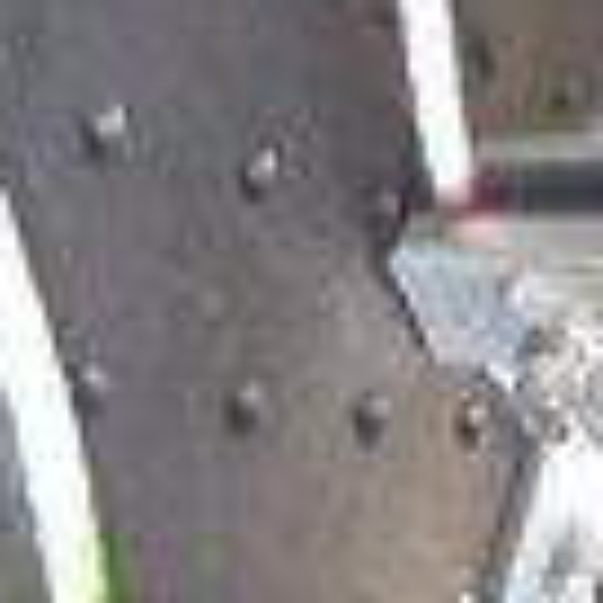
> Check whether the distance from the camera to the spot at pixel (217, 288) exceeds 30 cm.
no
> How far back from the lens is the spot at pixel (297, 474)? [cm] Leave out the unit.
15.0
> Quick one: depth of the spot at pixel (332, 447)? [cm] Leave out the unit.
15.5
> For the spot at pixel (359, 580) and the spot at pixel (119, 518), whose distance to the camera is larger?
spot at pixel (359, 580)
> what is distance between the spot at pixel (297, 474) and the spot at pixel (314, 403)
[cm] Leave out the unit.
0.9
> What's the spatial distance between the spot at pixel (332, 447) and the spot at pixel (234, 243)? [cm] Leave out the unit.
3.1
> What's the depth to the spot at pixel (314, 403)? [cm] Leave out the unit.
15.3
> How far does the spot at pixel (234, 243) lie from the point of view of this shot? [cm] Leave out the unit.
14.4
